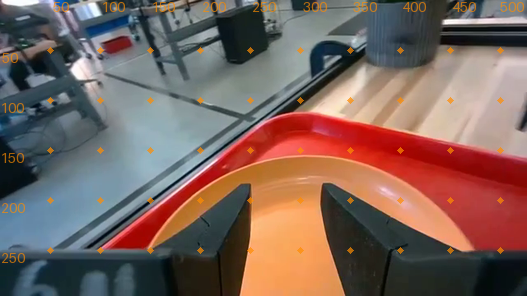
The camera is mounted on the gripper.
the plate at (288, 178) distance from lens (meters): 0.292
